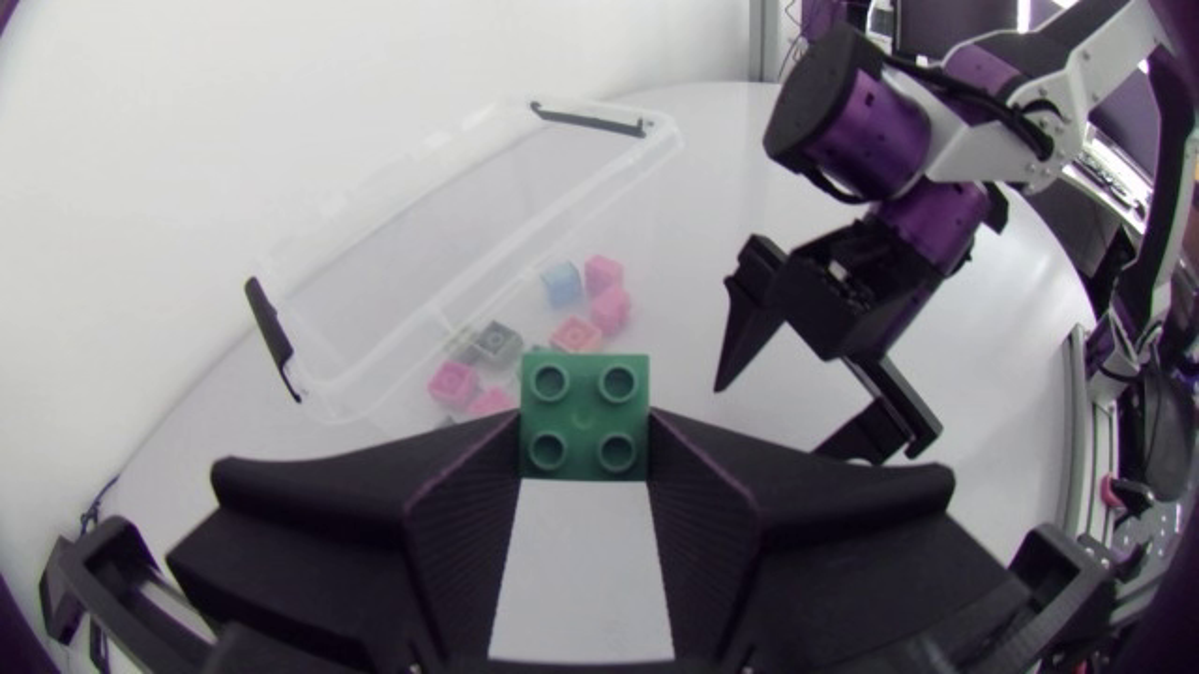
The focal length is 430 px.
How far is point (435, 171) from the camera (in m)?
0.334
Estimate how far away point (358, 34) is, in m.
0.408
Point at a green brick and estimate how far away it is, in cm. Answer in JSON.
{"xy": [585, 390], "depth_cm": 9.9}
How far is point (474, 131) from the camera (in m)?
0.347
